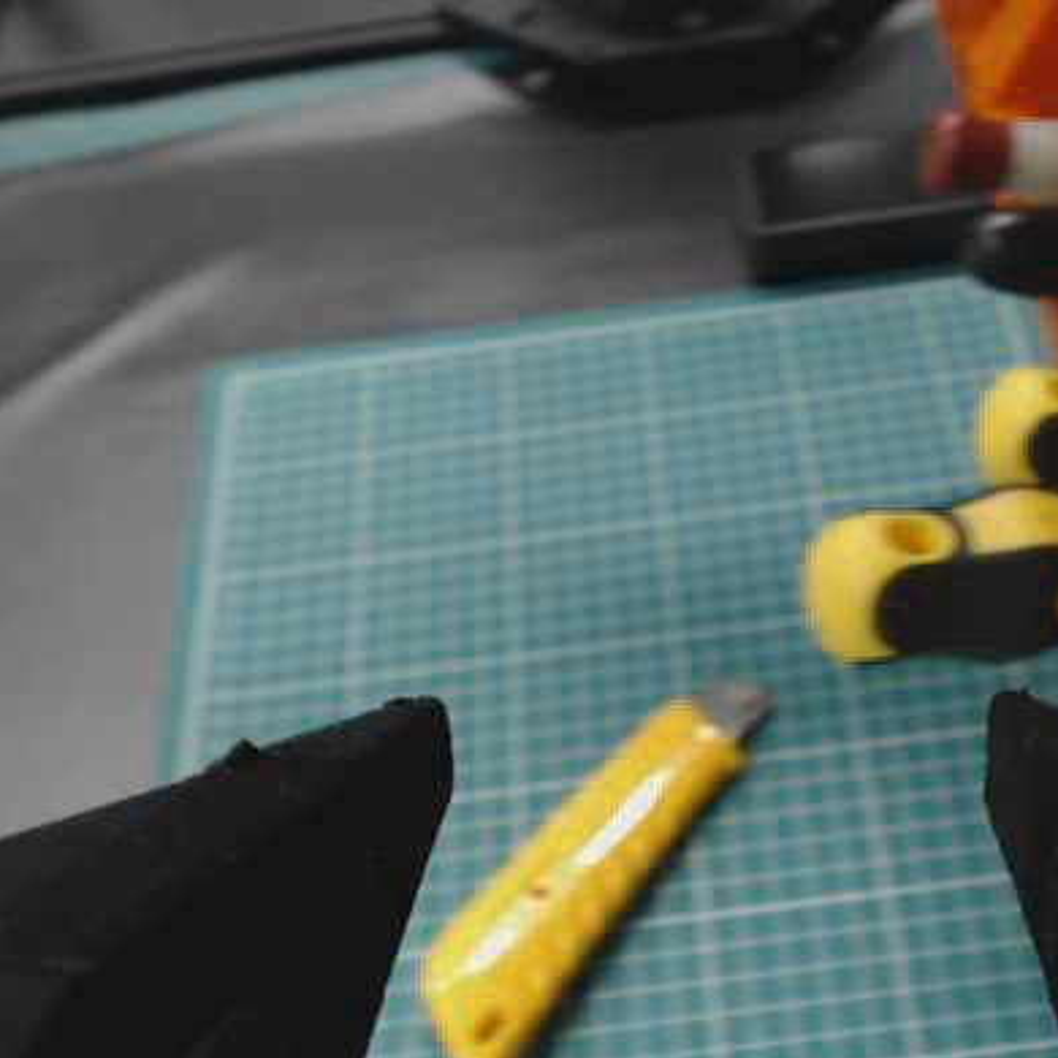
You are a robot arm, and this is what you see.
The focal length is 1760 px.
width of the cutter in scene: 0.034 metres
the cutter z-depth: 0.459 metres
